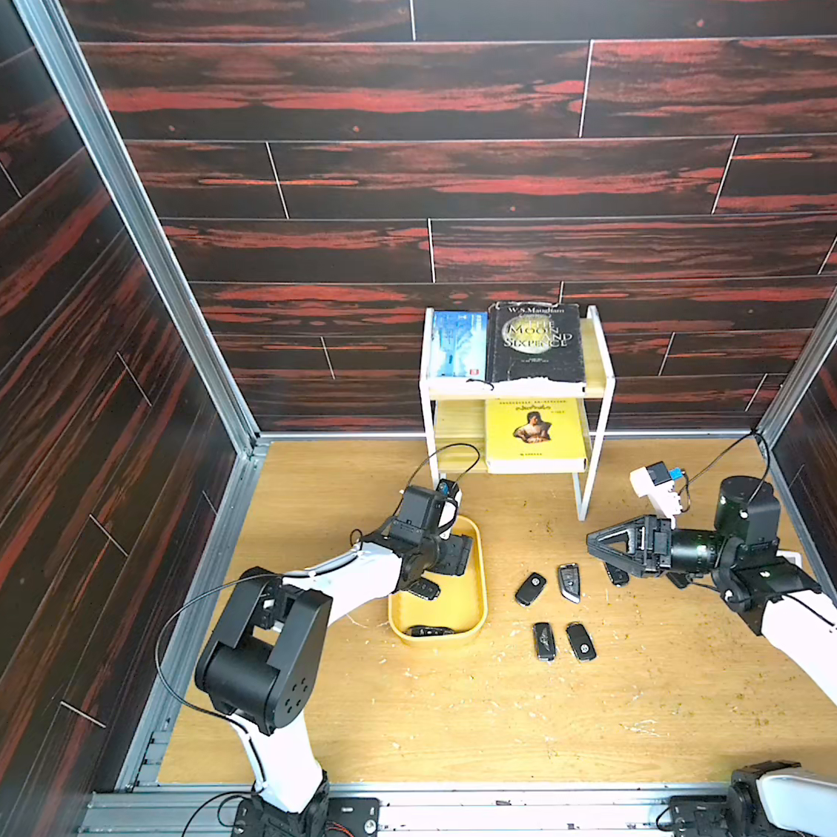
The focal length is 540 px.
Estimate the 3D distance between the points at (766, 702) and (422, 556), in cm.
60.1
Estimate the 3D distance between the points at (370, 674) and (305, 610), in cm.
44.8
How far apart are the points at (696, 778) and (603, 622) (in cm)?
26.8
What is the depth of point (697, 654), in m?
0.92
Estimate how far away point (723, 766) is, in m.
0.81
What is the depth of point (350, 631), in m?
0.94
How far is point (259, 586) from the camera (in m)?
0.51
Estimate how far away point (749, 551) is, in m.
0.63
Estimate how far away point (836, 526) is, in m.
1.03
